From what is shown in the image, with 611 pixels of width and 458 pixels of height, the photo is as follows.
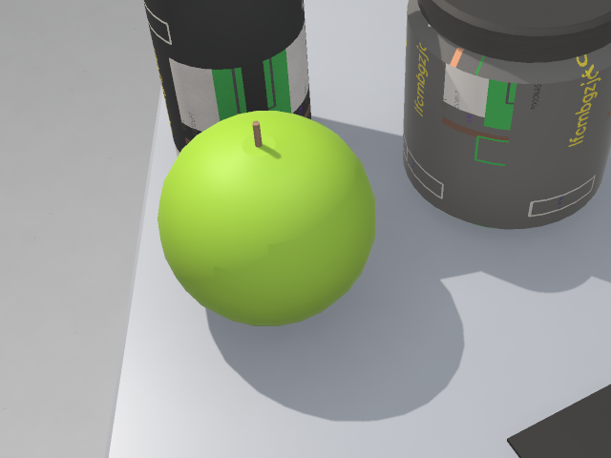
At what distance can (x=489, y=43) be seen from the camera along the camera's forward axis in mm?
329

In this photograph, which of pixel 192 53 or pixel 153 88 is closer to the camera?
pixel 192 53

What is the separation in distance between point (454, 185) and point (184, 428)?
0.143m

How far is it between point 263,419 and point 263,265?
0.061 meters

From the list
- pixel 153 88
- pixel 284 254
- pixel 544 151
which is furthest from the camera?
pixel 153 88

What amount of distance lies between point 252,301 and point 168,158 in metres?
0.130

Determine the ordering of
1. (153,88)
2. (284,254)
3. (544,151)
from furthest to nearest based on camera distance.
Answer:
(153,88), (544,151), (284,254)

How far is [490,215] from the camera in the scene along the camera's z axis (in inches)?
15.19

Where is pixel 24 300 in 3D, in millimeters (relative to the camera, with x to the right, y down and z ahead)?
(-411, 104, 1385)

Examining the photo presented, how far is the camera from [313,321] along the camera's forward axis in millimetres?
372

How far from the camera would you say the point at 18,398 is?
1.273 metres

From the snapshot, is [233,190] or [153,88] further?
[153,88]

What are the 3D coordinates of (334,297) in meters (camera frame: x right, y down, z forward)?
(0.011, 0.025, 0.345)

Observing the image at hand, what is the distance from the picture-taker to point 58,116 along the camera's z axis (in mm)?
1654

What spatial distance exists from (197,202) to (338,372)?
0.085m

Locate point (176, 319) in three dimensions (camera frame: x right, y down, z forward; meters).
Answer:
(-0.051, 0.036, 0.376)

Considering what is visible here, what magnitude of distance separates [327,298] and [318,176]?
0.045 m

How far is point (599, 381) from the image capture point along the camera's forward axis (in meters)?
0.347

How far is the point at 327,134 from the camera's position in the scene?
1.131 feet

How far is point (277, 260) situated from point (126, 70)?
4.844 feet

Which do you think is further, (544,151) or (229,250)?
(544,151)

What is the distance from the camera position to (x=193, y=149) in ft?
1.117

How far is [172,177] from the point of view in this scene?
341mm
